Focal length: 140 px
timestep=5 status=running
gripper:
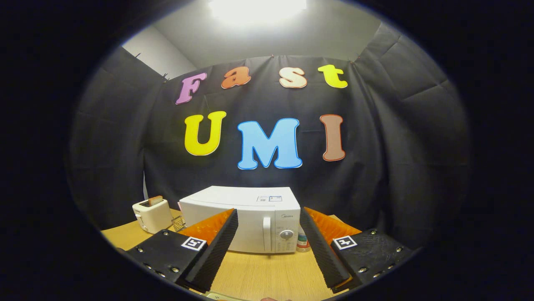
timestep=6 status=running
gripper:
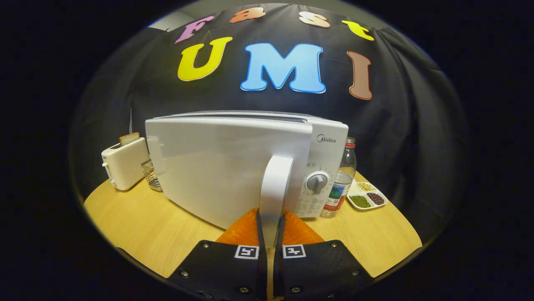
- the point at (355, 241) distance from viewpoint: 19.8 cm
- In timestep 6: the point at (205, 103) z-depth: 52.6 cm
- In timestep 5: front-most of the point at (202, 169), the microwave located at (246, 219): the microwave located at (246, 219)
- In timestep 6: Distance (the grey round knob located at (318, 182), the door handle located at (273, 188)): 13.9 cm
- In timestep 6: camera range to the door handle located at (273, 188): 9.9 cm
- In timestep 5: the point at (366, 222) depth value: 60.4 cm
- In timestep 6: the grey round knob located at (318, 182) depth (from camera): 21.4 cm
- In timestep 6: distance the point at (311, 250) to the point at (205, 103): 65.9 cm
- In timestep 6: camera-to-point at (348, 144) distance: 21.9 cm
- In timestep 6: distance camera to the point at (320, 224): 26.3 cm
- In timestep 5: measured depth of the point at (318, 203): 69.2 cm
